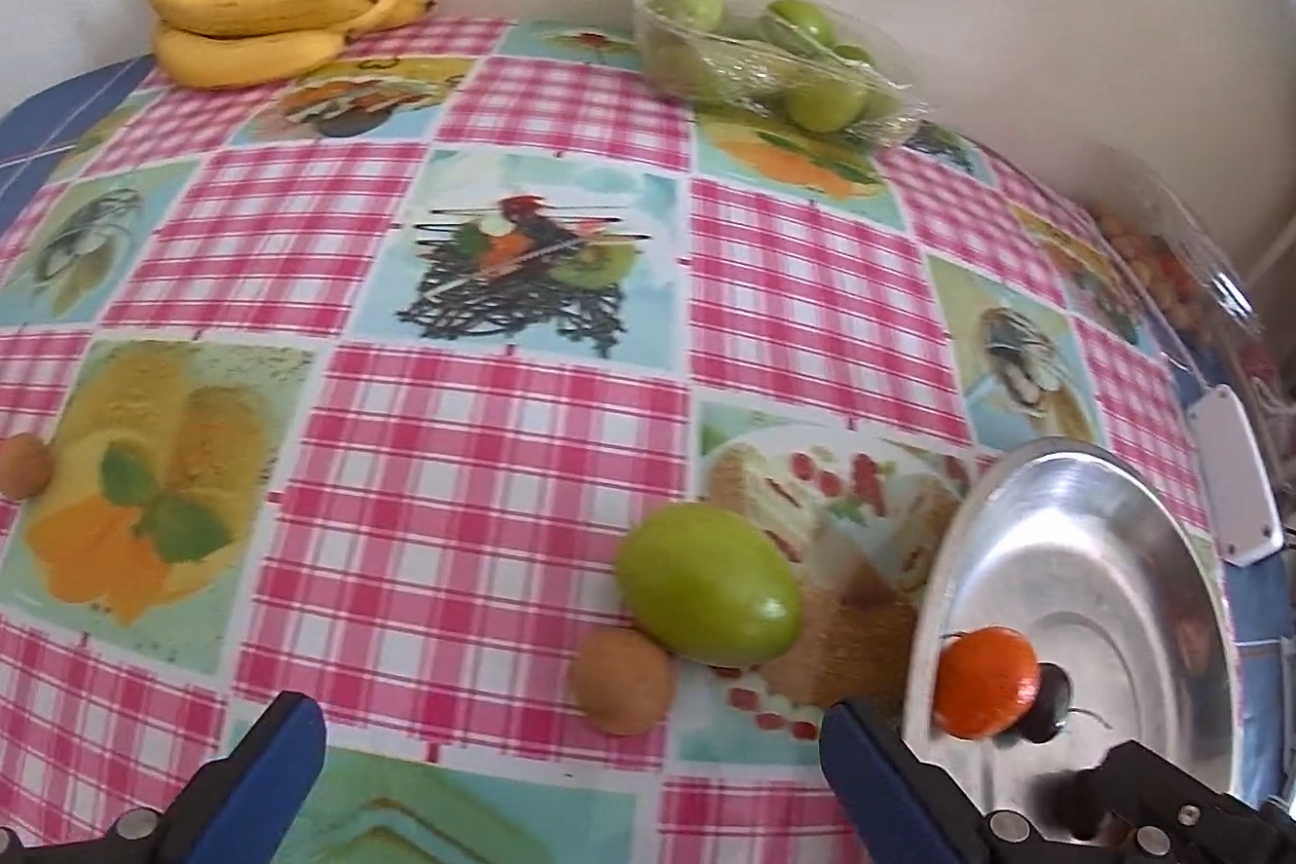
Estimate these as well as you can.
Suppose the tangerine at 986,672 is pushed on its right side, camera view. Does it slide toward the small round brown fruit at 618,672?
yes
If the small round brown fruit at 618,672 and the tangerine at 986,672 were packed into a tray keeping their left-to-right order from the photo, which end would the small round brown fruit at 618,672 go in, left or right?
left
